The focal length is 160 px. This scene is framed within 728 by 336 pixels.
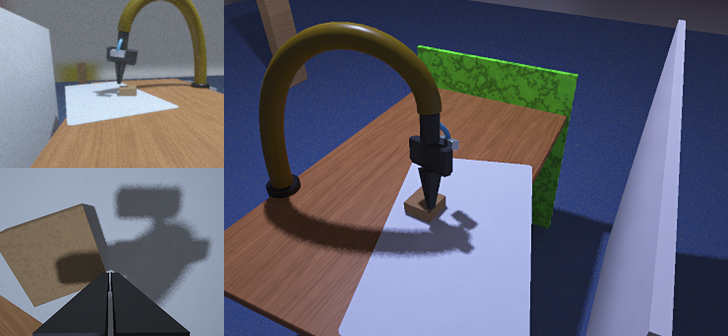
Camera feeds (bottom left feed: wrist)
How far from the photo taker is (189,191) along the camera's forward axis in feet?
0.633

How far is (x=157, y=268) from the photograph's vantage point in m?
0.221

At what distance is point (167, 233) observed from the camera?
0.206 metres

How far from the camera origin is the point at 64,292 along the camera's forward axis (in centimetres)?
16.6

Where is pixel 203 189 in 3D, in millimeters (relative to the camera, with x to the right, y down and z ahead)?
(108, -73, 196)

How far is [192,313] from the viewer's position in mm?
265

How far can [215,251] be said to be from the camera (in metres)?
0.231

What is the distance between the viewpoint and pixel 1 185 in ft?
0.501

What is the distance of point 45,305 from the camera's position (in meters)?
0.207

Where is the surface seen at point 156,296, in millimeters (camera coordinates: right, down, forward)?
(64, 64, 238)

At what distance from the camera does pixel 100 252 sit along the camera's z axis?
0.645 ft

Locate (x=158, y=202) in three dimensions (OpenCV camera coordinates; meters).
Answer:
(0.054, -0.057, 0.190)

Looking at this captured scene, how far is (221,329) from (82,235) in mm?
305
